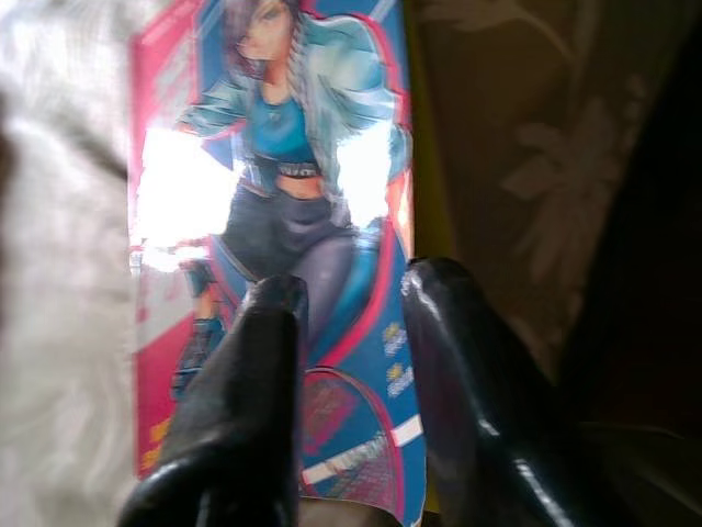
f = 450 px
Estimate the real-world distance between the spot at pixel <179, 286> and the spot at pixel <434, 144>. I need it in millimetres. Roughly is fine.
About 123 millimetres
If I drew a straight line from the spot at pixel <392, 118> to the spot at pixel <108, 461>, how long would it be? I need it in millimetres. Roughly is fine.
About 222 millimetres
Measure the straight-line distance from the spot at pixel <256, 79> to the spot at pixel <88, 213>. I need it in millimetres. Roughly is fine.
About 182 millimetres
